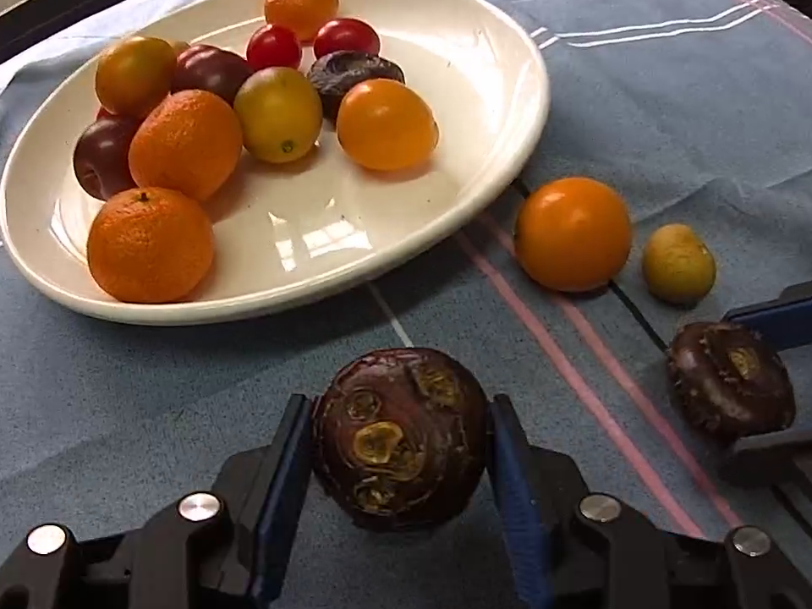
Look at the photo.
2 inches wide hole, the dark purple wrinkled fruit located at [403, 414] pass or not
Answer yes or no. Yes
